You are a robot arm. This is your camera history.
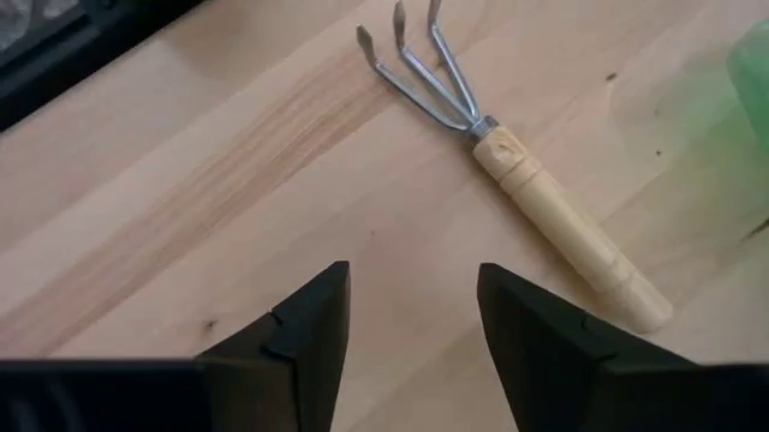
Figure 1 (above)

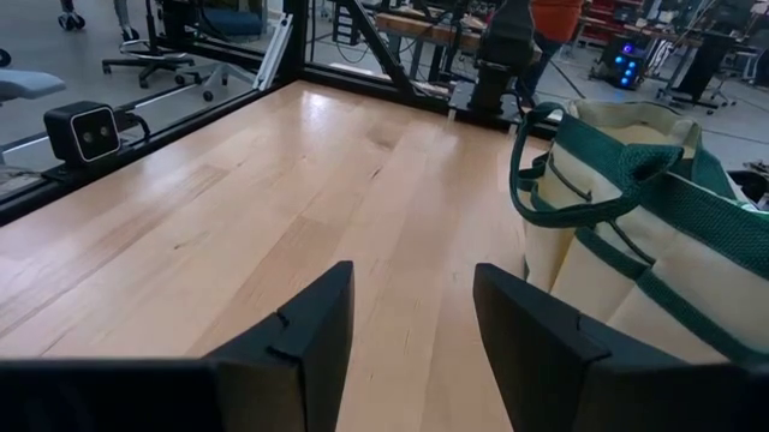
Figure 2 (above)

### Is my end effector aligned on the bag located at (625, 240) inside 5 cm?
No.

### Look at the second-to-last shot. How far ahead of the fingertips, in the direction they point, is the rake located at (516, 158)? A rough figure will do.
5 cm.

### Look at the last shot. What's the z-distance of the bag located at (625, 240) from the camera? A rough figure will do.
19 cm.

